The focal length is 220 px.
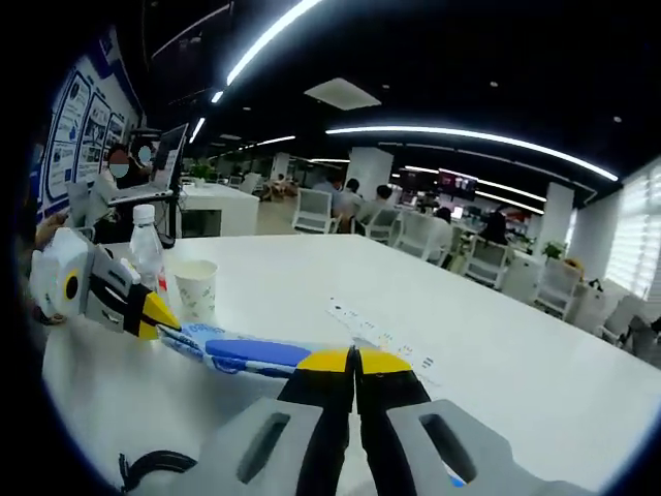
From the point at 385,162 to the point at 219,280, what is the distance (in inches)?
182.99

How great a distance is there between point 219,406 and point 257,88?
4.51 m

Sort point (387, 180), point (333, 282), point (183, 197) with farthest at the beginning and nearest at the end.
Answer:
point (387, 180) > point (183, 197) > point (333, 282)

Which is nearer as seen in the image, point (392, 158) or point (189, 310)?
point (189, 310)

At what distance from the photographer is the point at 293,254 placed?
68.3cm

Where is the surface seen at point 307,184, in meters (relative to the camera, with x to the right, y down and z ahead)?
(-0.890, -1.492, 4.681)

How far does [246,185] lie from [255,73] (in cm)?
200.7

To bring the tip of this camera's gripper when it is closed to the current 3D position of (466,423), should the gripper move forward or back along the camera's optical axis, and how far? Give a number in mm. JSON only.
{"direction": "back", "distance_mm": 83}

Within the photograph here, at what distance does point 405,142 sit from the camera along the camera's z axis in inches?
170.80

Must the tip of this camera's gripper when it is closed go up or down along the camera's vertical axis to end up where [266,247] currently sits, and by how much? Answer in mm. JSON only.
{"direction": "up", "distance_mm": 69}

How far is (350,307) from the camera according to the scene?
1.473 feet

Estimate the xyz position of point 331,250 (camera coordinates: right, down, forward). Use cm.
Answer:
(-6.1, -0.4, 82.2)

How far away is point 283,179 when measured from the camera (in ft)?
15.19

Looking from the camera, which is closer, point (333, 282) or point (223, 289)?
point (223, 289)

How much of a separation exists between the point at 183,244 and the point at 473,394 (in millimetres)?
794

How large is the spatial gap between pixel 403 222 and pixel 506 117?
2.34 metres

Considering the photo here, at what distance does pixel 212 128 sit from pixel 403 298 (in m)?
6.56

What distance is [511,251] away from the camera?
209.8 cm

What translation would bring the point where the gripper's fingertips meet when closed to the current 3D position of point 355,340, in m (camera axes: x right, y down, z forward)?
(0.003, 0.092, 0.218)

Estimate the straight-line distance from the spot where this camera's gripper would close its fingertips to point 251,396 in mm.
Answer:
176

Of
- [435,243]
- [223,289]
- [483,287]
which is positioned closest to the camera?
[223,289]

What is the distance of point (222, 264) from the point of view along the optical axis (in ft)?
1.61

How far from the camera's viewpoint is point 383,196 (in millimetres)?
3112

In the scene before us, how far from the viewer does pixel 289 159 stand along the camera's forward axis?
4.58 m

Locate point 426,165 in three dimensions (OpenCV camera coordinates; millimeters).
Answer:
(1740, -1898, 4396)

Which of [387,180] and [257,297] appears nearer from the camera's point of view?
[257,297]

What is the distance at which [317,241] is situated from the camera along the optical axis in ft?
3.01
